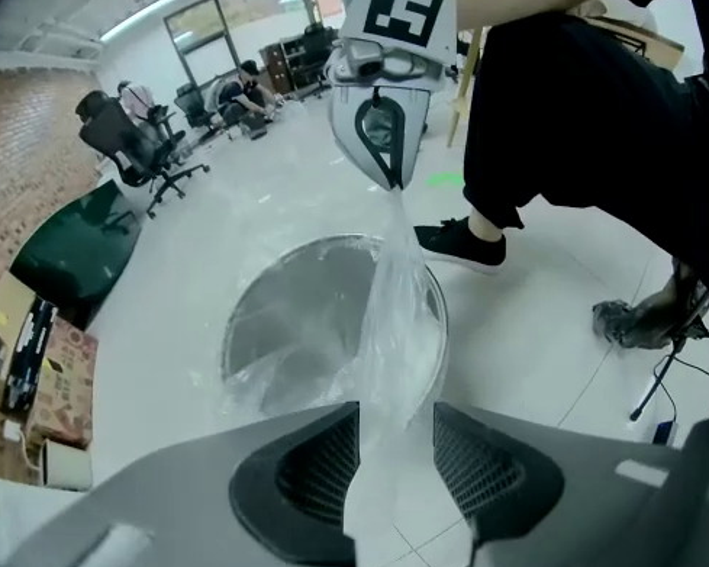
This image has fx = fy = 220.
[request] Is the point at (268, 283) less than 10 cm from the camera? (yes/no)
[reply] no
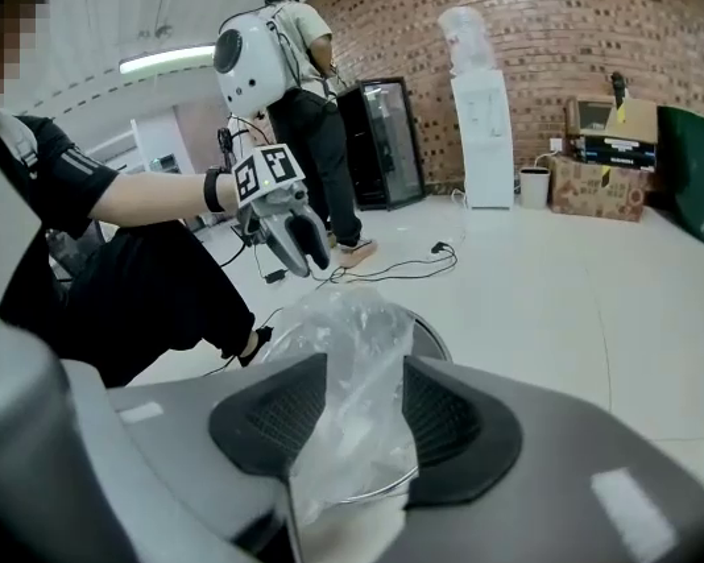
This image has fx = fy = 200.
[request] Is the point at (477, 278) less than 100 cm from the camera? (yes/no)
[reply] yes
